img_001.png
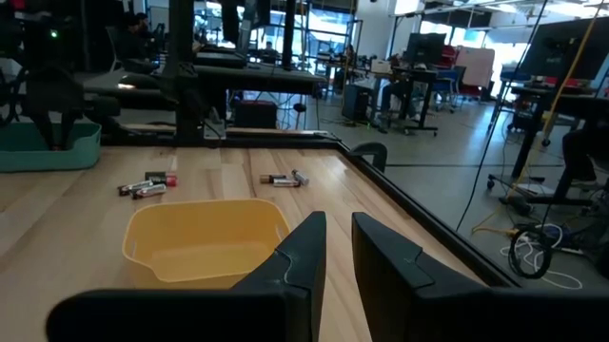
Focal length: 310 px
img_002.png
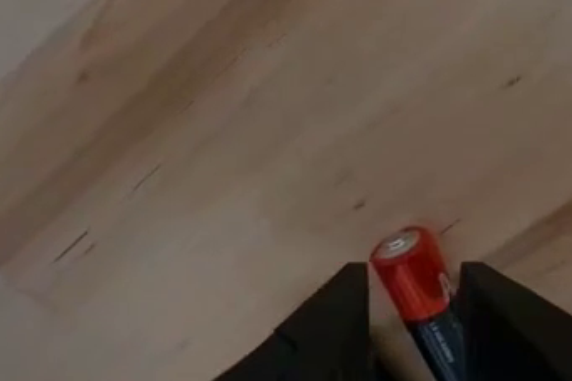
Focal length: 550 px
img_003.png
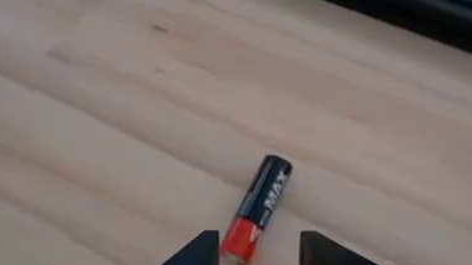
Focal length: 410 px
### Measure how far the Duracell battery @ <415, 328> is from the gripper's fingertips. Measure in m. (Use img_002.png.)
0.012 m

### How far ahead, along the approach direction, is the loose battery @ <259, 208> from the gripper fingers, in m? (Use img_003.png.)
0.060 m

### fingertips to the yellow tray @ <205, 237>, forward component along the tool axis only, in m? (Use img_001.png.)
0.226 m

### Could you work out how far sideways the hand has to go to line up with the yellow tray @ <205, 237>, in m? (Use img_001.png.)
Left 0.133 m

